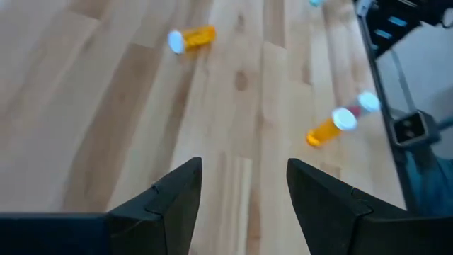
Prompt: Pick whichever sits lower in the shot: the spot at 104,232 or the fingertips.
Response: The spot at 104,232.

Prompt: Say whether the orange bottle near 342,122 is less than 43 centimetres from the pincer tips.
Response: Yes.

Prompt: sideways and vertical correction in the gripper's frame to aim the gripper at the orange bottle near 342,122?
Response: Right 11.7 centimetres, then down 2.5 centimetres.

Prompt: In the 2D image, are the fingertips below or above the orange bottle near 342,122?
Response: Below.

